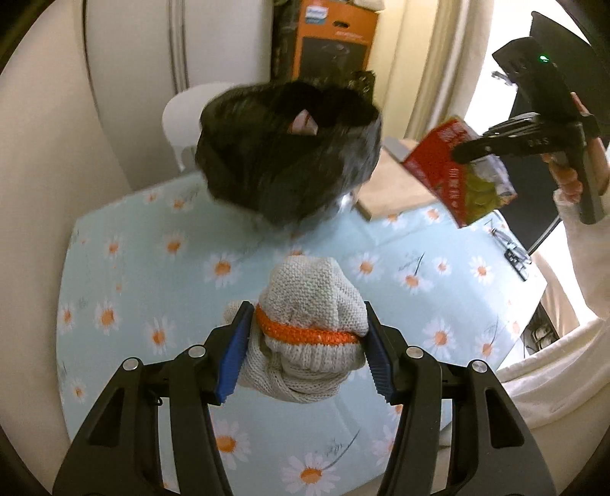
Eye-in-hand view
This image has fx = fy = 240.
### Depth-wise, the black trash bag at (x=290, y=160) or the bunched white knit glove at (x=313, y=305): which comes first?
The bunched white knit glove is closer.

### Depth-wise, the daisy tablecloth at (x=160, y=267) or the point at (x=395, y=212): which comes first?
The daisy tablecloth at (x=160, y=267) is closer.

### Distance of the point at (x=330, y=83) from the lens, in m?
Roughly 0.323 m.

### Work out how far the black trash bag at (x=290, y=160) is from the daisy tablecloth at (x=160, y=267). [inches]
Close to 9.8 in.

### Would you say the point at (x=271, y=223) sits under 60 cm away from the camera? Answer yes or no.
Yes

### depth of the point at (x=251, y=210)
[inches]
It's roughly 10.9 in from the lens.

